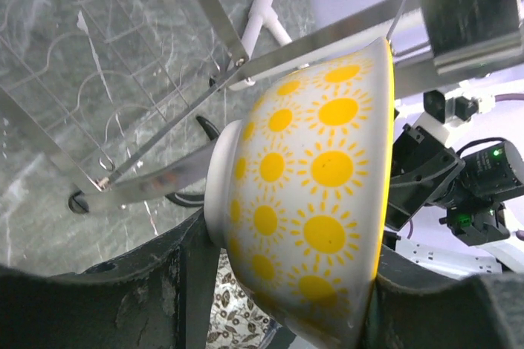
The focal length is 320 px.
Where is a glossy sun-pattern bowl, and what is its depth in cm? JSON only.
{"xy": [299, 172], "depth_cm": 8.8}
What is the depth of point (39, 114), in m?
0.304
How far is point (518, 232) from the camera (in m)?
0.469
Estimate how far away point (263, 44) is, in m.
0.625
